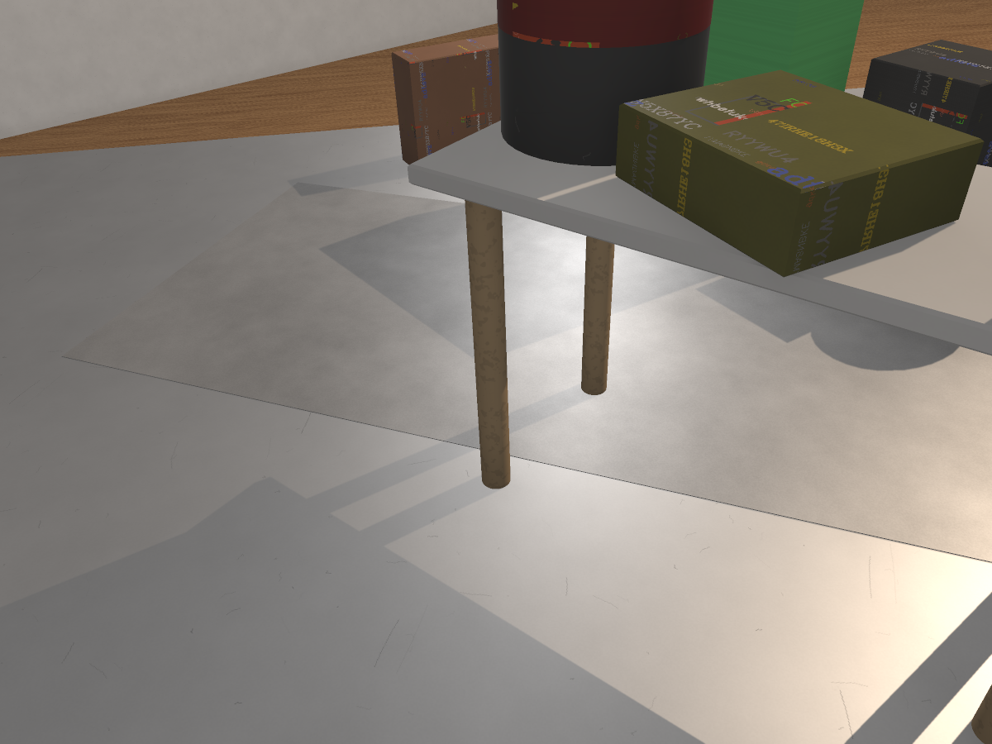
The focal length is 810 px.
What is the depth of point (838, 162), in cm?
21.8
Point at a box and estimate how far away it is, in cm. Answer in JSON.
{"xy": [794, 167], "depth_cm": 21.6}
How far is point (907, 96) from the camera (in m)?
0.473
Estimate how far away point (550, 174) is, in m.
0.283
